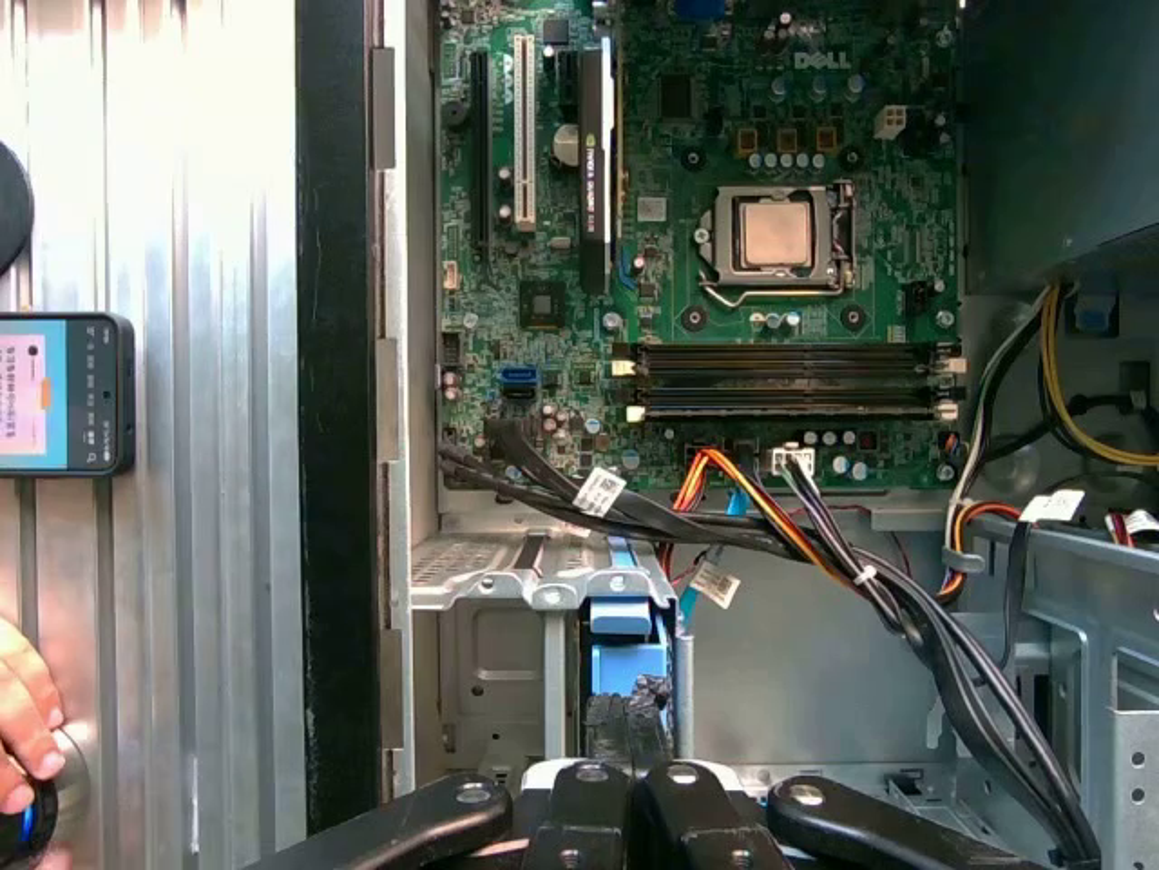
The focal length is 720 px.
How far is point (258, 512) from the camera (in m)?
0.356
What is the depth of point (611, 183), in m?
0.266
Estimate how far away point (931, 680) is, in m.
0.359
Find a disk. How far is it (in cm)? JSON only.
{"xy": [620, 617], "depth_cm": 19.2}
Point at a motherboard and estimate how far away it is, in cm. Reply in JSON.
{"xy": [725, 200], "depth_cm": 33.2}
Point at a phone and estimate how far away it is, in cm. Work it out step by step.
Location: (64, 394)
Edges: (68, 312), (68, 475)
Apparent span = 475 - 312 = 163 px
Physical span: about 7.9 cm
Depth = focal length * physical span / apparent span = 720 * 7.9 / 163 = 34.9 cm
